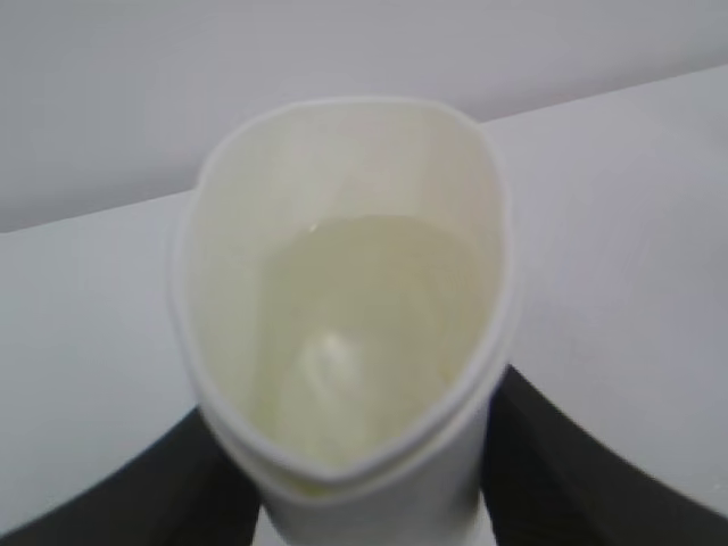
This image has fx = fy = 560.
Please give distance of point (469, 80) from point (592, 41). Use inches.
4.0
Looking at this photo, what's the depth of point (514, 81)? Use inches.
17.0
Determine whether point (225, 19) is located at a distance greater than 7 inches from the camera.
Yes.
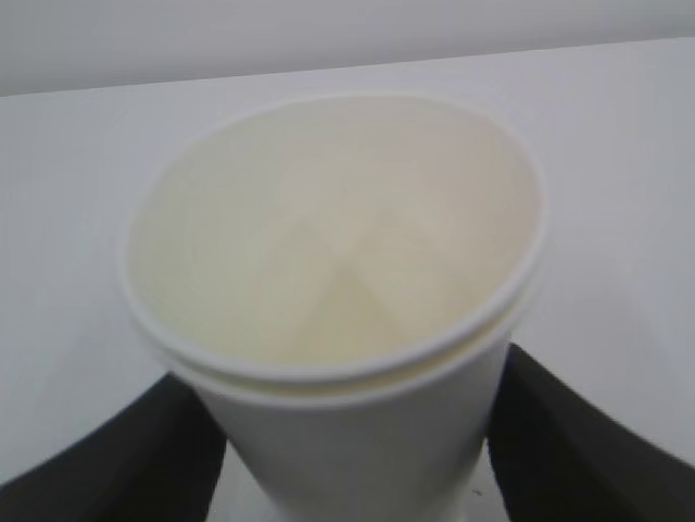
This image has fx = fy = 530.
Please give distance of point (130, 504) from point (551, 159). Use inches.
10.8
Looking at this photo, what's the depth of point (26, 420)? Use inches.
6.7
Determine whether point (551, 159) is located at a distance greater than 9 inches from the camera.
Yes.
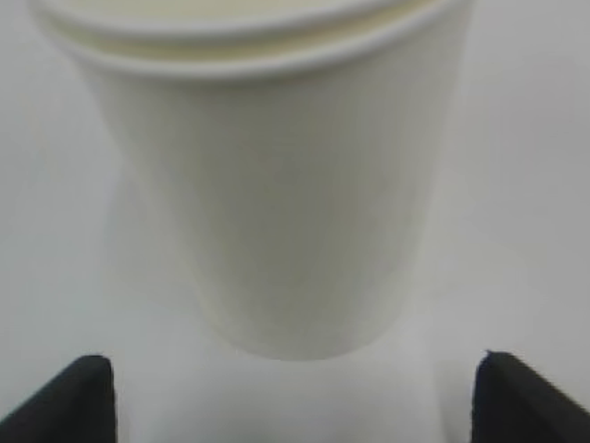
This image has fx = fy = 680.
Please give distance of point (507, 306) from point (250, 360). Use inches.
2.6
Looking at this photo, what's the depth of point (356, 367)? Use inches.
6.3
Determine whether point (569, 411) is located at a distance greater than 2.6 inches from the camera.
Yes.
